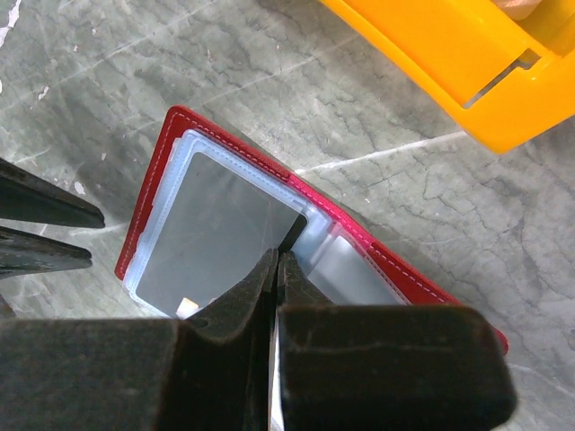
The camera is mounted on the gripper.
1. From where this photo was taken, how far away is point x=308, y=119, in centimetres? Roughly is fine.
14
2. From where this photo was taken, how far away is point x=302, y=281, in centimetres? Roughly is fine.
10
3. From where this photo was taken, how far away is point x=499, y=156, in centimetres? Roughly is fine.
12
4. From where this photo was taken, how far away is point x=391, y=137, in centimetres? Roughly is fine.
13
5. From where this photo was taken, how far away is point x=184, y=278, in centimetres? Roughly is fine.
17
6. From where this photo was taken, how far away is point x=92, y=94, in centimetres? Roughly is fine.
17
